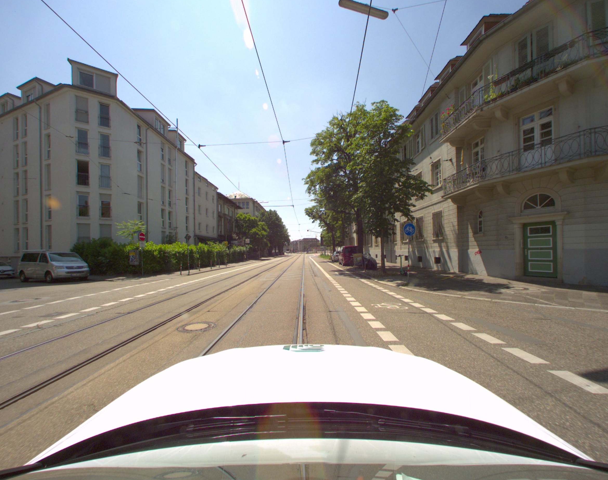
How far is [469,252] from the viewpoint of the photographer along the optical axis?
14.1m

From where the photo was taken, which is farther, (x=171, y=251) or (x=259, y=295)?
(x=171, y=251)

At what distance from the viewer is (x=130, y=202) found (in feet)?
80.4

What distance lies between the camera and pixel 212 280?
1410cm

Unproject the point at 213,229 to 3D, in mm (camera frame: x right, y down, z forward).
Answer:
(-17194, -1843, 47710)

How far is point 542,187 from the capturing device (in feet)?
35.1

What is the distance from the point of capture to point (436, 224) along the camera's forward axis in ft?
56.9

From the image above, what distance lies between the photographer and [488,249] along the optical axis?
12707 millimetres

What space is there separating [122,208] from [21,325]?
21605 millimetres

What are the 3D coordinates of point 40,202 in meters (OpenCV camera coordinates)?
(-23.64, -3.31, 22.40)

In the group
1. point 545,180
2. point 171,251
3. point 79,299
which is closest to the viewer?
point 79,299

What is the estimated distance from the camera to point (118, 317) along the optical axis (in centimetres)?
588

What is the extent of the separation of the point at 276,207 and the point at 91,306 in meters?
16.3

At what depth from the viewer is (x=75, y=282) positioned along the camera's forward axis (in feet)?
50.7

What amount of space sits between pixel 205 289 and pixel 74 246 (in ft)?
58.0

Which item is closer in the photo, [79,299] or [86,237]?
[79,299]

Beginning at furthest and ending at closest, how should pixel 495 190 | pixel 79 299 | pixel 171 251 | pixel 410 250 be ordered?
pixel 410 250
pixel 171 251
pixel 495 190
pixel 79 299

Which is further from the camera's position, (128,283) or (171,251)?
(171,251)

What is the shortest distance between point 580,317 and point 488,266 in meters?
7.07

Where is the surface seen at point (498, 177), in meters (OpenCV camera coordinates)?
(9.05, -2.87, 12.07)

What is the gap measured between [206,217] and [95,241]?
24093 mm

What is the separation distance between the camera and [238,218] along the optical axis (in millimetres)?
56181

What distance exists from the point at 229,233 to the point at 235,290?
1818 inches
